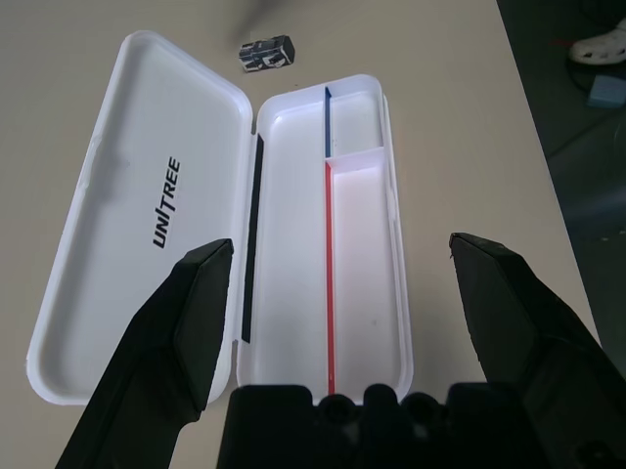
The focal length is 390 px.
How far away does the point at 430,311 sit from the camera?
0.193 meters

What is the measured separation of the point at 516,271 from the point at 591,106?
1286mm

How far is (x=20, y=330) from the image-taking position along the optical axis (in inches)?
10.51

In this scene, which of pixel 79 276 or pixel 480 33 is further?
pixel 480 33

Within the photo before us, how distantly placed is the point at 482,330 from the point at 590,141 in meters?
0.364

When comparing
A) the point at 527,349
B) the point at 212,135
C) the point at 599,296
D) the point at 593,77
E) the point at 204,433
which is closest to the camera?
the point at 527,349

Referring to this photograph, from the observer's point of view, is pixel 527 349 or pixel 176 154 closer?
pixel 527 349

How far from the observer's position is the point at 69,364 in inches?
5.91

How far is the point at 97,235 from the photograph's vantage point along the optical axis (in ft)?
0.566

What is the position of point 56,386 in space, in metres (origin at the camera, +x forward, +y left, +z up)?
(0.144, 0.096, -0.056)

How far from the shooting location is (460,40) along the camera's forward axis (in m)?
0.264

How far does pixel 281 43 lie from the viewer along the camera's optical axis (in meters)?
0.294

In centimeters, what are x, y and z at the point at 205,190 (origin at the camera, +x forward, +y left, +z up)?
(22.5, 6.2, 2.8)

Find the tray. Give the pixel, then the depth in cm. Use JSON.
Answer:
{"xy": [363, 244], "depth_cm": 21.5}

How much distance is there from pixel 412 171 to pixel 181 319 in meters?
0.179

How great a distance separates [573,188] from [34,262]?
0.474 metres

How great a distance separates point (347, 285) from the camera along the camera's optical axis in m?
0.207

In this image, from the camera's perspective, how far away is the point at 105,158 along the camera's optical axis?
0.608ft
